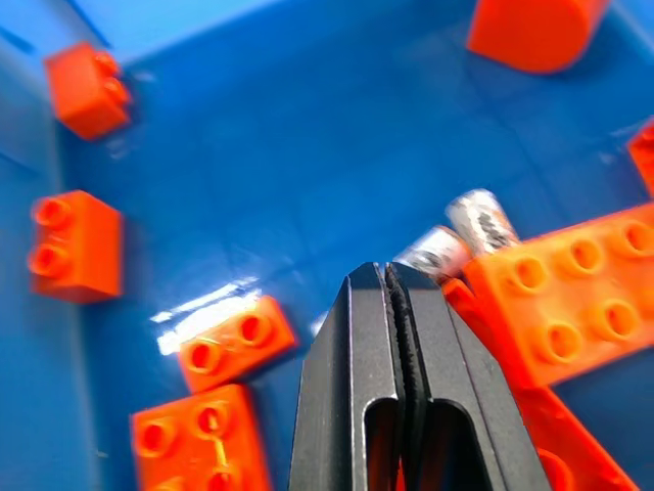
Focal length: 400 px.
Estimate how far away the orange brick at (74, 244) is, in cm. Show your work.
True span: about 3.6 cm
Edge pixels: (74, 191), (74, 301)
Span in the image = 301 - 191 = 110 px
Depth = focal length * true span / span in the image = 400 * 3.6 / 110 = 13.1 cm
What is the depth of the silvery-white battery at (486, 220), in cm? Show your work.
True span: about 1.4 cm
Edge pixels: (461, 235), (503, 211)
Span in the image = sqrt((503 - 461)^2 + (235 - 211)^2) = 48 px
Depth = focal length * true span / span in the image = 400 * 1.4 / 48 = 11.7 cm
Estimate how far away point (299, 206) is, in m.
0.141
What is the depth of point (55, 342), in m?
0.128
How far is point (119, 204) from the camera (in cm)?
15.4
